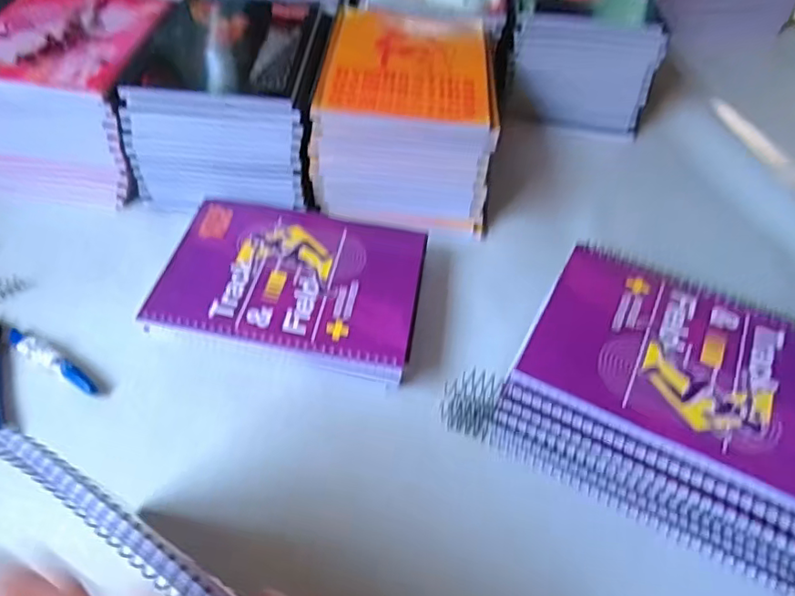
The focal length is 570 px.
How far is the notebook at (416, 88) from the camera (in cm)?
53.5
